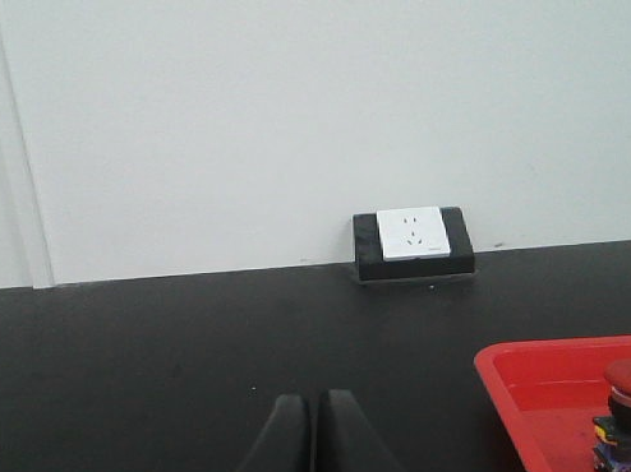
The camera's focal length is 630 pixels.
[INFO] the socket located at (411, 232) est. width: 8.7 cm
